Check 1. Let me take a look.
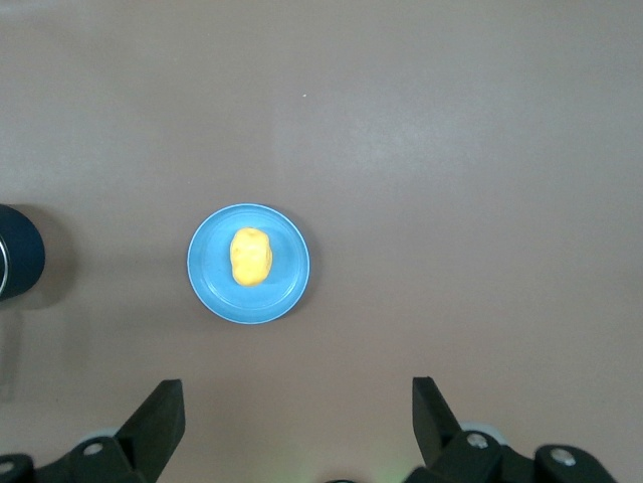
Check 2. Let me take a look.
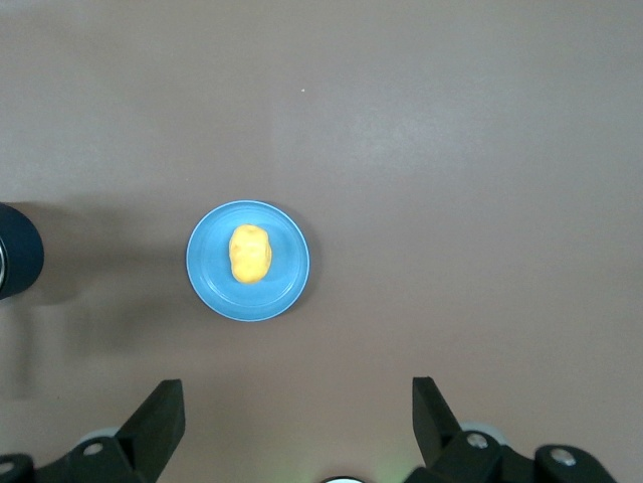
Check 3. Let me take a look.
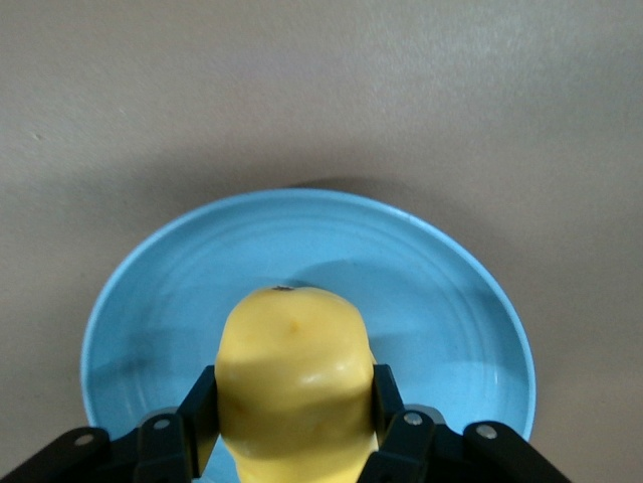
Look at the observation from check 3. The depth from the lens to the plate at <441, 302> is 0.167 metres.
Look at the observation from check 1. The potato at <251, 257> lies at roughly 0.591 metres from the camera.
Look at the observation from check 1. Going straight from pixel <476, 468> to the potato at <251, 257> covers 0.520 metres.
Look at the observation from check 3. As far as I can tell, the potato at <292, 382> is 0.130 metres from the camera.
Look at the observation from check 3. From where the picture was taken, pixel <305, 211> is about 0.162 metres away.
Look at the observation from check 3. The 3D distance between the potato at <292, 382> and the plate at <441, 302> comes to 0.075 metres.
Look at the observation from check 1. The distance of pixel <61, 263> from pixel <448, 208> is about 0.660 metres.
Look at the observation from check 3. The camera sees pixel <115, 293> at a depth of 0.167 metres.
